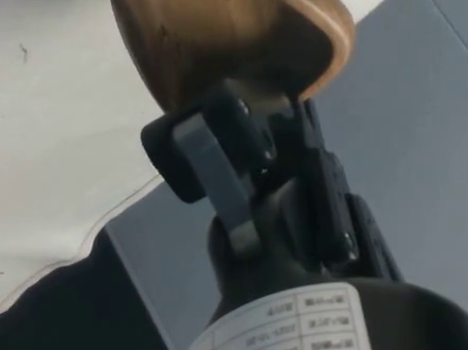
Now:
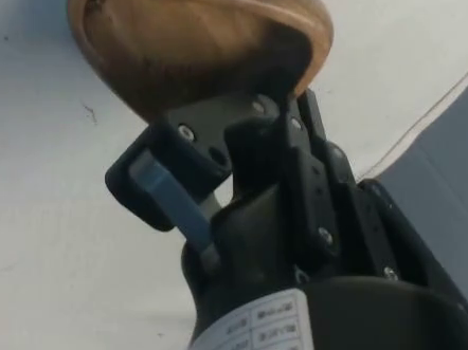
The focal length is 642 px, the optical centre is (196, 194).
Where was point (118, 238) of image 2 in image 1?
[1, 177]
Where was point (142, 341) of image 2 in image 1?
out of view
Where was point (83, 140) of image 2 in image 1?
[7, 79]
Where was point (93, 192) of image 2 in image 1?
out of view
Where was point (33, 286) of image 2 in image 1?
out of view
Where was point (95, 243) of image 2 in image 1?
out of view
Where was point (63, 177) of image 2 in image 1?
out of view
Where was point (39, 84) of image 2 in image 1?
out of view
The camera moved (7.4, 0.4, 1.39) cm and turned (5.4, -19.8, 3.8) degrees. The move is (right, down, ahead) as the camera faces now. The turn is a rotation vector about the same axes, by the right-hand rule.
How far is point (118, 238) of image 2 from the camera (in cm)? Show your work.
Match in image 1: (1, 177)
Lens distortion: small
With the camera's turn undone = (1, 177) rotated by (-5.4, 19.8, -3.8) degrees = (230, 243)
Parallax in x = 230 - 118 = 112 px
Pixels from centre = 230 - 196 = 34 px
Depth = (focal length × move right - pixels from centre × move ahead) / parallax = (642 × 7.4 - 34 × 1.39) / 112 = (4750.8 - 47.26) / 112 = 4703.54 / 112 = 42.0 cm
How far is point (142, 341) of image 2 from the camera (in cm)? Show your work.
Match in image 1: out of view, so can't triangulate
Estimated depth ≈ 60.3 cm
